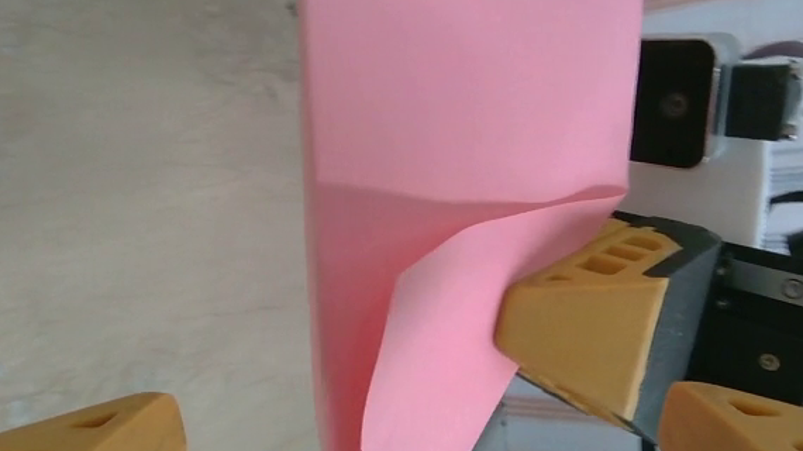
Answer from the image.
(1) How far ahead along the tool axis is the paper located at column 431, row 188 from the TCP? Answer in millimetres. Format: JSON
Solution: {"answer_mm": 32}
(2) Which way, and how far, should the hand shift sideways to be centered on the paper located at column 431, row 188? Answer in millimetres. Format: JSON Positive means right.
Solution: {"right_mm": 3}
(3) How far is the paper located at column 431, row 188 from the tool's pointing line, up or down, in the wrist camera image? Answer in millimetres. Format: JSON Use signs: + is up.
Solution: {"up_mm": 27}
